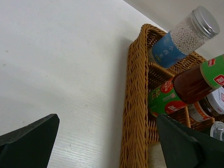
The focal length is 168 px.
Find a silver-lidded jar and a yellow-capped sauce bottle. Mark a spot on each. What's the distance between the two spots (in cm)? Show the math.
Silver-lidded jar: pixel (184, 36), depth ≈ 29.0 cm
Yellow-capped sauce bottle: pixel (201, 79), depth ≈ 22.7 cm
Gap across the image ≈ 8.2 cm
Depth gap = 29.0 - 22.7 = 6.3 cm
Distance = √(gap across the image² + depth gap²) = √(8.2² + 6.3²) = 10.3 cm
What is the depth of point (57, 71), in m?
0.272
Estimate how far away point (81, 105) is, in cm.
26.8
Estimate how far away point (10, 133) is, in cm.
9.7
